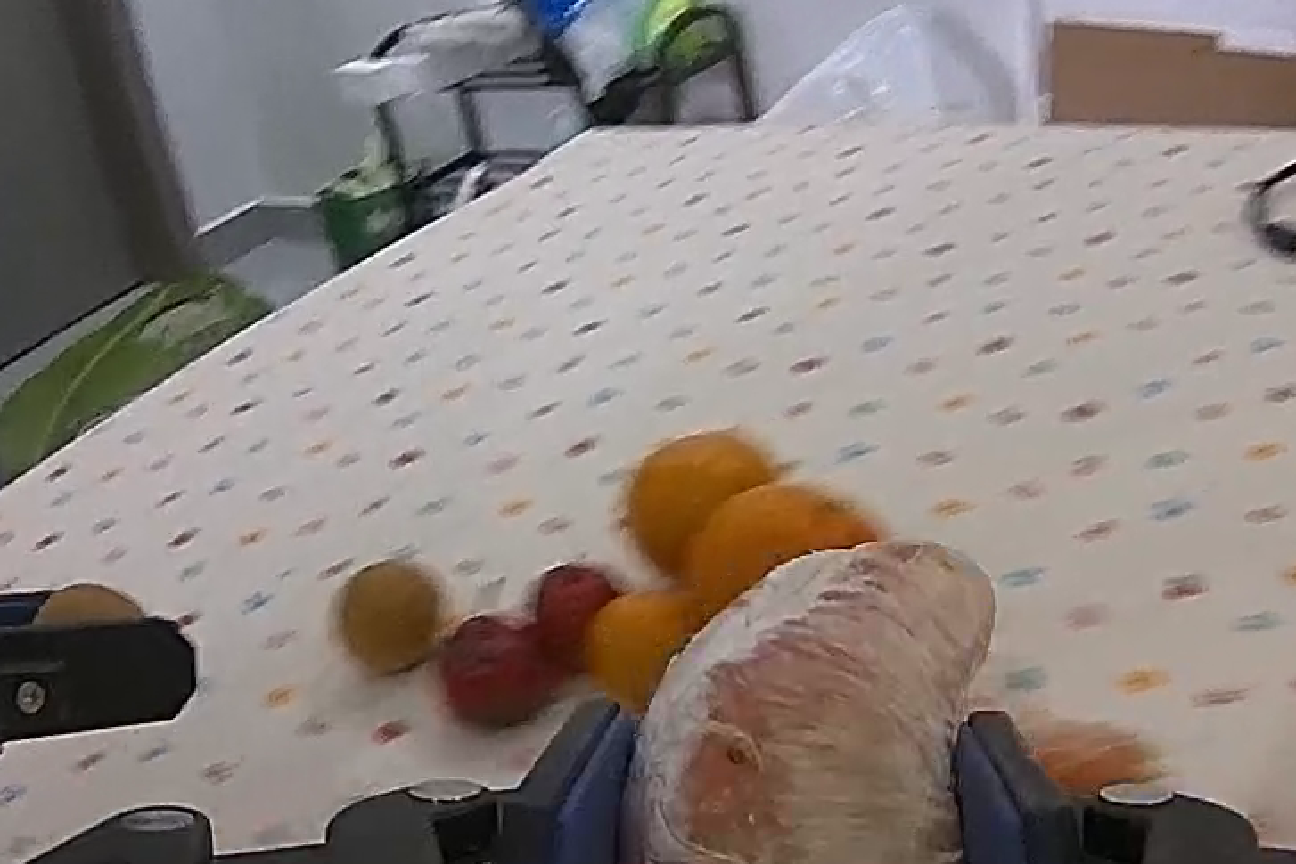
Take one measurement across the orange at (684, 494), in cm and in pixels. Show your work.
Actual span ≈ 3.5 cm
Opposite edges: (637, 544), (742, 435)
Apparent span = √((742 - 637)² + (544 - 435)²) = 151 px
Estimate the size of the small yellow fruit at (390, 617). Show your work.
Actual span ≈ 2.7 cm
Opposite edges: (390, 560), (390, 674)
Apparent span = 674 - 560 = 114 px
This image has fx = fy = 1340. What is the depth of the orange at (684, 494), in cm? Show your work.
Depth = focal length × actual span / apparent span = 1340 × 3.5 / 151 = 31.1 cm
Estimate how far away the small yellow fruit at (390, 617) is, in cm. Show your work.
Depth = focal length × actual span / apparent span = 1340 × 2.7 / 114 = 31.7 cm
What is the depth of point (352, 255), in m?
2.320
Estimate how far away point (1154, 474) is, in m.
0.330
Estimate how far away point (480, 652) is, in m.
0.278
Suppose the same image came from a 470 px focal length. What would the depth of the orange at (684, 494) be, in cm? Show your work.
Depth = focal length × actual span / apparent span = 470 × 3.5 / 151 = 10.9 cm
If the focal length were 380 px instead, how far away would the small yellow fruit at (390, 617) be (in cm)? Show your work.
Depth = focal length × actual span / apparent span = 380 × 2.7 / 114 = 9.0 cm
